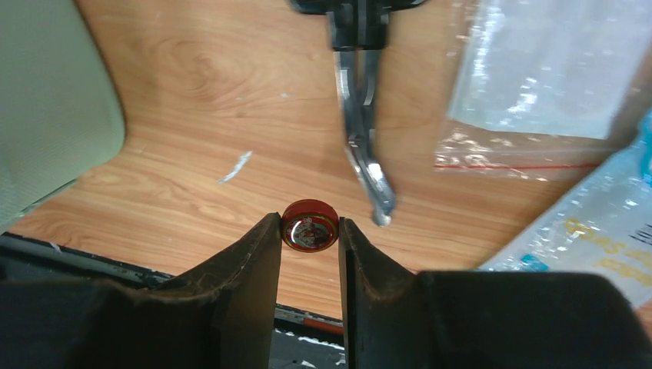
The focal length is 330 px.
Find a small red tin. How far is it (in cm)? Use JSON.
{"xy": [311, 219], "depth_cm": 13.8}
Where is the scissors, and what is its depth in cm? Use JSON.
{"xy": [358, 17], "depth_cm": 13.8}
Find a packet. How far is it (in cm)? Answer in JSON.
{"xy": [590, 236], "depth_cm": 16.0}
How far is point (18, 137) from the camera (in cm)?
13.0
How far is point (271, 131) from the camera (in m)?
0.18
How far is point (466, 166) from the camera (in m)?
0.17
